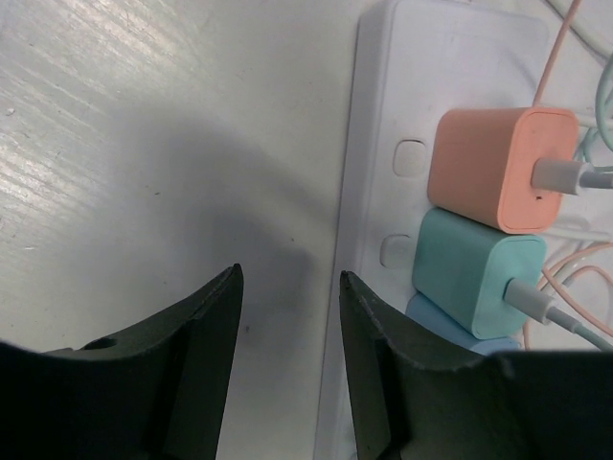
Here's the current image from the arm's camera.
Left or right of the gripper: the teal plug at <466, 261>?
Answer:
Right.
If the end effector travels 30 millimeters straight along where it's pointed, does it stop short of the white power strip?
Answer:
Yes.
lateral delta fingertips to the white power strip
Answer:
Right: 56 millimeters.
